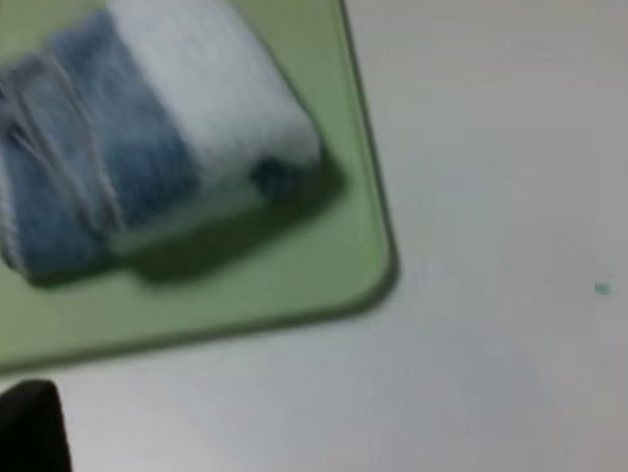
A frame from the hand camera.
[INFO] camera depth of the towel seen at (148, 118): 0.404 metres.
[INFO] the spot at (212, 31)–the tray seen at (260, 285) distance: 0.147 metres.
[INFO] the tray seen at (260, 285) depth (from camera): 0.427 metres.
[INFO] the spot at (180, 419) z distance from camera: 0.390 metres.
